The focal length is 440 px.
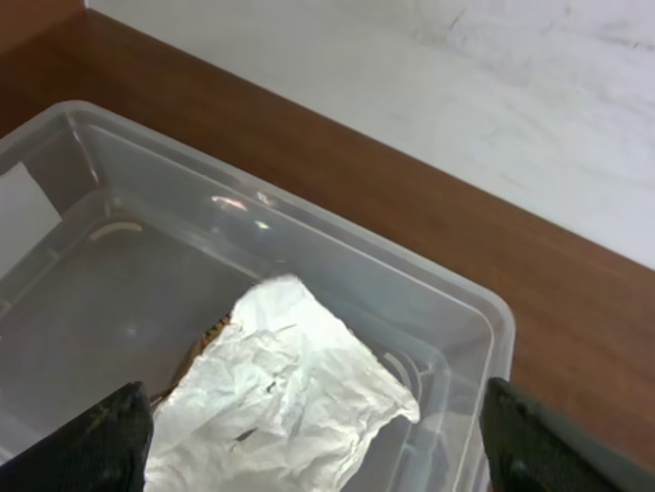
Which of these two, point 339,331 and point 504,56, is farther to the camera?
point 504,56

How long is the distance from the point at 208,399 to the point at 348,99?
0.307m

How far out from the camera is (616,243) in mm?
409

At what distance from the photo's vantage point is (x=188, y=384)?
0.257 meters

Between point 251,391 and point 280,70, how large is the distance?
321mm

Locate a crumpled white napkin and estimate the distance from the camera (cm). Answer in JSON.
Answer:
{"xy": [280, 383], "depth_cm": 29.1}

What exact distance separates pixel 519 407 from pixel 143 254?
0.327 metres

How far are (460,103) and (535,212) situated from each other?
0.432 ft

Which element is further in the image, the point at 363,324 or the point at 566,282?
the point at 566,282

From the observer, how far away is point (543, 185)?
40.1 cm

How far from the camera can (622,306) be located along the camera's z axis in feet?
1.253

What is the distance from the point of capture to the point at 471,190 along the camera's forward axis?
0.435 metres

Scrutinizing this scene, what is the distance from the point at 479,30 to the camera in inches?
13.11

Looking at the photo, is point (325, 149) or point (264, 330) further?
point (325, 149)

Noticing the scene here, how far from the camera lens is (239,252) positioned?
1.165ft

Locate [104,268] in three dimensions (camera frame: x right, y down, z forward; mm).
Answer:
(-173, 17, 340)

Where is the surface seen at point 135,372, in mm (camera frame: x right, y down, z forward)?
(-131, 86, 300)

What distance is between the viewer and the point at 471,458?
0.204 m
